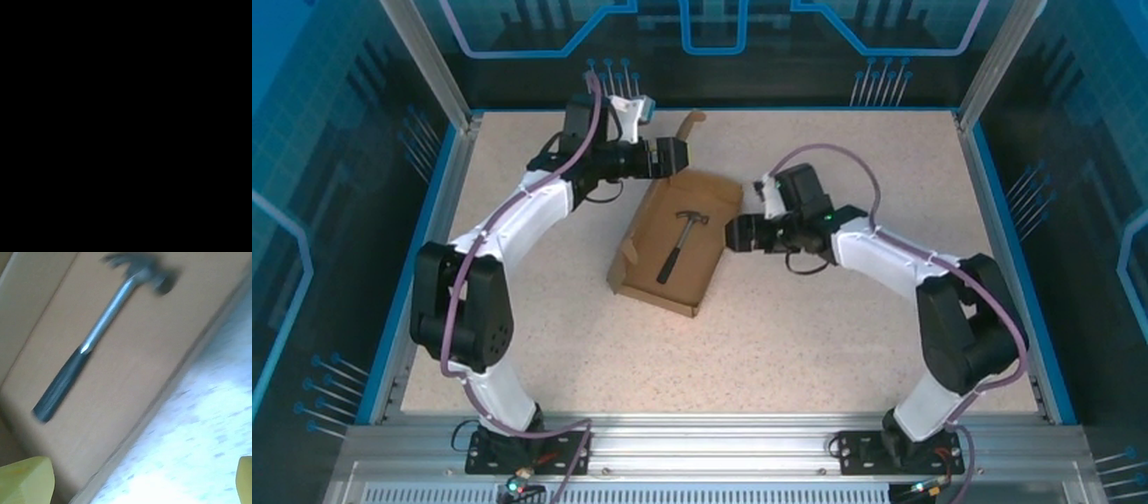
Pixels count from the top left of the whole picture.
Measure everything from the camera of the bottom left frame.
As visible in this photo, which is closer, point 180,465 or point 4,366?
point 180,465

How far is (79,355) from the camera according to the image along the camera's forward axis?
0.767 ft

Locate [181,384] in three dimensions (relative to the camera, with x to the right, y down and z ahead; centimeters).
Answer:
(4.0, 0.5, 18.8)

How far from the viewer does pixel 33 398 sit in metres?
0.269

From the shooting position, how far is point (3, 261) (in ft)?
0.720

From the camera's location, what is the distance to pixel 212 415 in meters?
0.174

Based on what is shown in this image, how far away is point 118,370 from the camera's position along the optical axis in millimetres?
217

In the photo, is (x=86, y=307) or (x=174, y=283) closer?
(x=174, y=283)

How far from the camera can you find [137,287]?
0.712ft

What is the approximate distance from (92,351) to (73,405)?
0.052m

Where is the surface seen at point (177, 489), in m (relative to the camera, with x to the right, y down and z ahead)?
(0.036, 0.077, 0.182)

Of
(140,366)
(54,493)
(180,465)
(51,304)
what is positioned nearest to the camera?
(180,465)

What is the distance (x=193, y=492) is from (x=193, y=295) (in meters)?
0.139

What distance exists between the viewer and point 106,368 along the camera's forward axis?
0.224 metres

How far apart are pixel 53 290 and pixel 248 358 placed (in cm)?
19.7

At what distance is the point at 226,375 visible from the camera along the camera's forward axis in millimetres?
172

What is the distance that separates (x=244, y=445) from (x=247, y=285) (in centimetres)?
10.6
